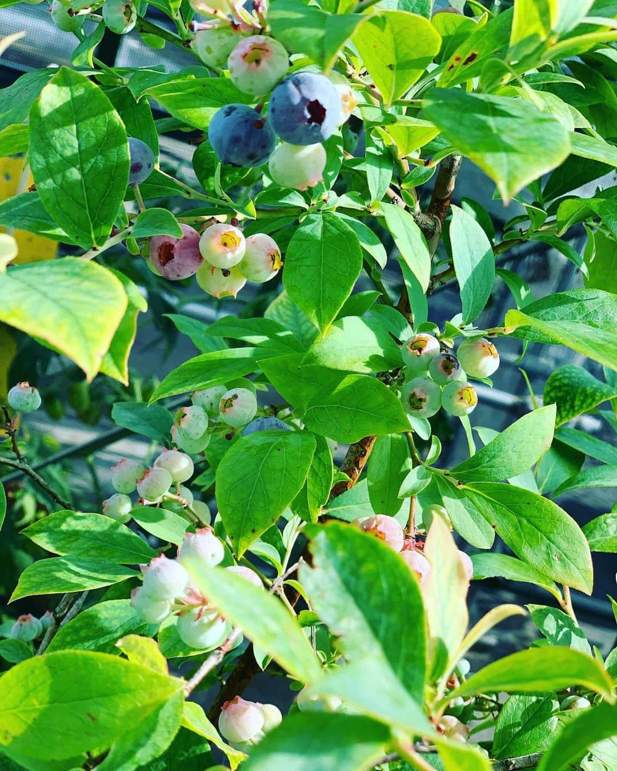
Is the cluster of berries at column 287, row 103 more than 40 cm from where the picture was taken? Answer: No
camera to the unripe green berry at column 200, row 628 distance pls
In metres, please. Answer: Roughly 0.238 m
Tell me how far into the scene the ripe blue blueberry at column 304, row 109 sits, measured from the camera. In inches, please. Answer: Roughly 8.8 in
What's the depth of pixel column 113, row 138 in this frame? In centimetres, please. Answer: Roughly 24.1 cm
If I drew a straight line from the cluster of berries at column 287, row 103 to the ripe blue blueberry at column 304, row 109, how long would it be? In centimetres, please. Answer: Roughly 0.4 cm
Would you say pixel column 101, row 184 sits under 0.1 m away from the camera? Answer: No
